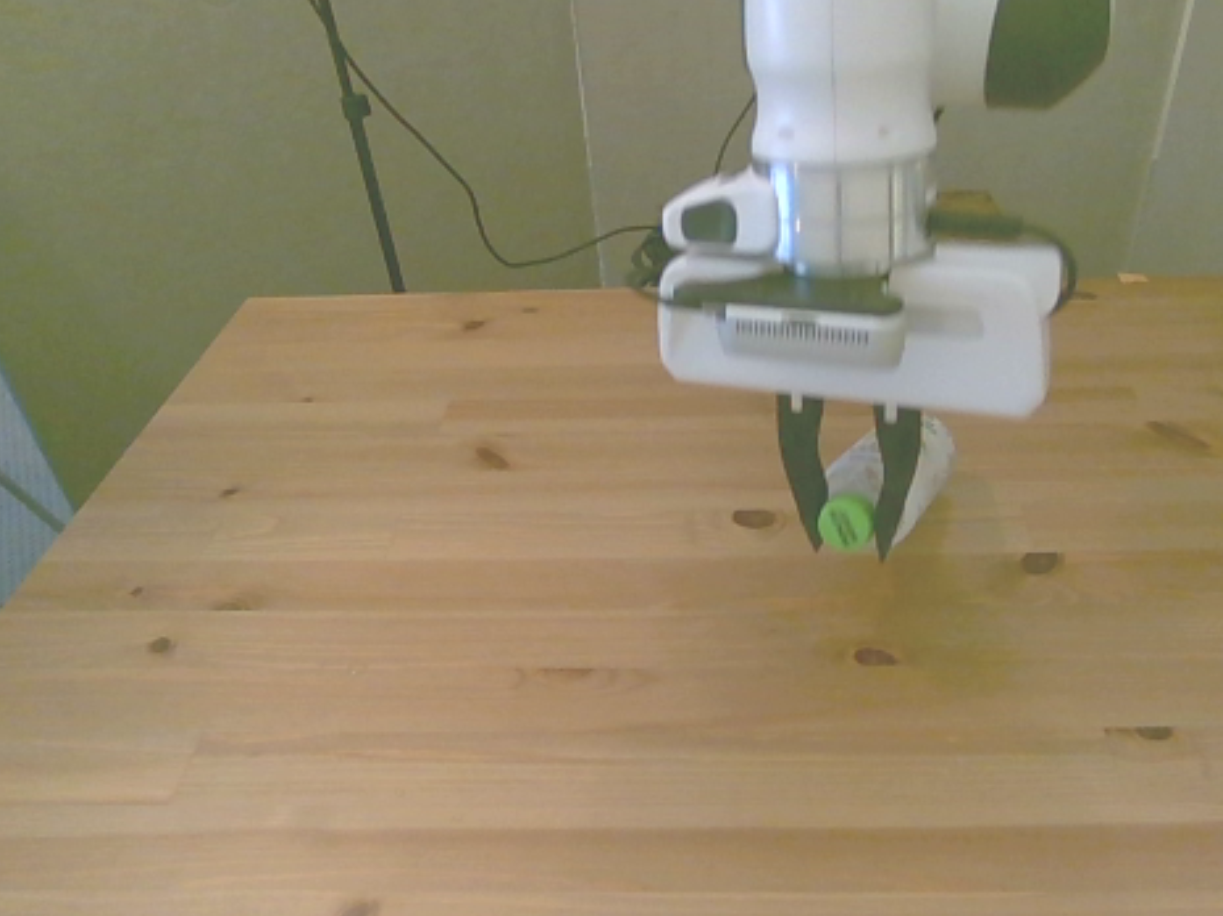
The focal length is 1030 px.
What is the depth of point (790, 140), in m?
0.46
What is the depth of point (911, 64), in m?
0.45
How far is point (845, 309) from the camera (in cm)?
50.7
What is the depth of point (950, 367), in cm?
49.2
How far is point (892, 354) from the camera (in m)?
0.50
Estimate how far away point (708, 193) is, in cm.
50.3
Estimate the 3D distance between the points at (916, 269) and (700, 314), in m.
0.12
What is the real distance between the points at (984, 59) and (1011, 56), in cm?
1.2
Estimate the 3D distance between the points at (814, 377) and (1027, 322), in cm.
11.0
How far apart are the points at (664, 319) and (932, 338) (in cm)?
14.2
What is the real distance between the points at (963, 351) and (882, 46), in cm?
14.7
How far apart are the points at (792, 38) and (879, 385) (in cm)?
17.4
